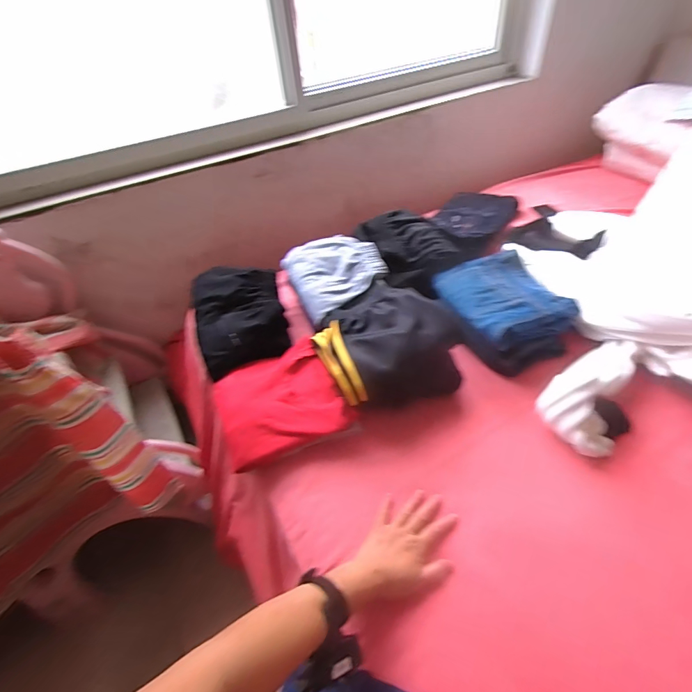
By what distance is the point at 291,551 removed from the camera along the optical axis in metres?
0.604

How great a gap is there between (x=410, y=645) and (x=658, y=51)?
2.031 meters

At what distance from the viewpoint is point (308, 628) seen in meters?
0.386

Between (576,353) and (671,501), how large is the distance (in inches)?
11.27

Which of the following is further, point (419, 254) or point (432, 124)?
point (432, 124)

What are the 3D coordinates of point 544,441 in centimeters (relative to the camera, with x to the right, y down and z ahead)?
(32.8, 15.9, 66.6)

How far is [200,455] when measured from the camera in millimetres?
904

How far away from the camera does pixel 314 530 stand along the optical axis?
1.973ft

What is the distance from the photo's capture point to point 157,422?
1.136 metres

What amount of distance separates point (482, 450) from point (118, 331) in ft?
2.990

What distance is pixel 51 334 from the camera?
88.3 centimetres

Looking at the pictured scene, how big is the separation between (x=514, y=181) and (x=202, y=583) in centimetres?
162.0

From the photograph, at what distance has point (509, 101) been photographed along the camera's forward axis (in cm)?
136.4

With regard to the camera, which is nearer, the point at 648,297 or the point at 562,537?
the point at 562,537

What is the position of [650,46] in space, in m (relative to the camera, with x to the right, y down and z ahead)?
(1.082, -1.065, 1.429)

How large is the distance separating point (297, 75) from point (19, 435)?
1.014 metres

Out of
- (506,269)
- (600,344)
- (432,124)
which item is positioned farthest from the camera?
(432,124)

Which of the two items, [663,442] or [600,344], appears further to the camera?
[600,344]

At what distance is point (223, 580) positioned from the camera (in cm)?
106.9

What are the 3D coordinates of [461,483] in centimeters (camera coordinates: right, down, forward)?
(18.2, 21.6, 63.2)

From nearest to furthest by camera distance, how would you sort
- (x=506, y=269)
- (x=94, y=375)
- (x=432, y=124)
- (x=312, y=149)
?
(x=506, y=269) < (x=94, y=375) < (x=312, y=149) < (x=432, y=124)

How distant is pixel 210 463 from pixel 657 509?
2.588 feet

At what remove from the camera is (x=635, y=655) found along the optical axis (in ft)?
1.507
